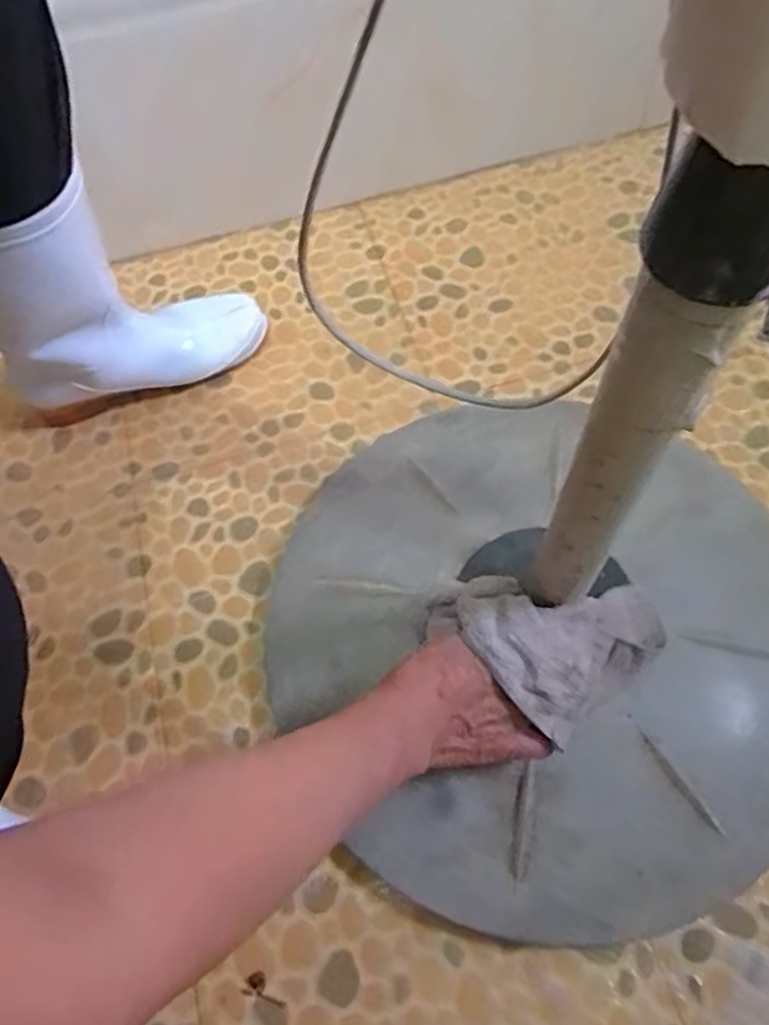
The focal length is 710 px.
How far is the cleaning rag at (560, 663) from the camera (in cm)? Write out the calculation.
Edge pixels: (452, 583), (595, 711)
Real span: about 13.1 cm
Apparent span = sqrt((595 - 452)^2 + (711 - 583)^2) = 192 px
Distance from the camera = focal length * real span / apparent span = 710 * 13.1 / 192 = 48.4 cm
